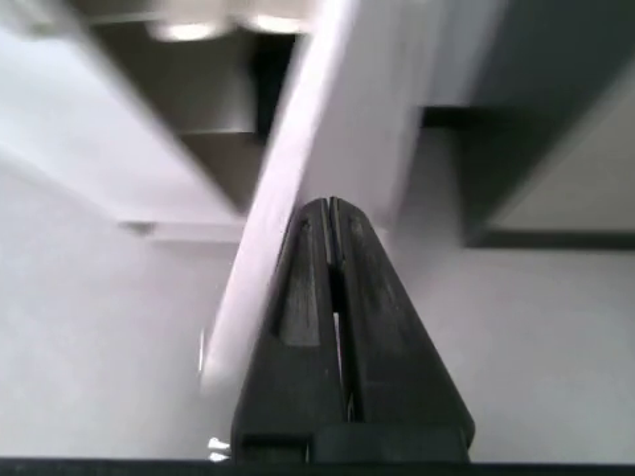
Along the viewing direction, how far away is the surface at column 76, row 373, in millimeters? I'd say 942 millimeters.
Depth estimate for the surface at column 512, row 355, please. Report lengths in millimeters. Estimated at 840 millimeters.
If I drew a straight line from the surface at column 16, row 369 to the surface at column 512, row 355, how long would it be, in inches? ~42.7 inches
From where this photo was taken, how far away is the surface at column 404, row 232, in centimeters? Roughly 93.3 centimeters.
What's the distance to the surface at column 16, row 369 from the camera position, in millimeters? It's roughly 964 millimeters from the lens.
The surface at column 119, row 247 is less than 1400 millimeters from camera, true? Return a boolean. True
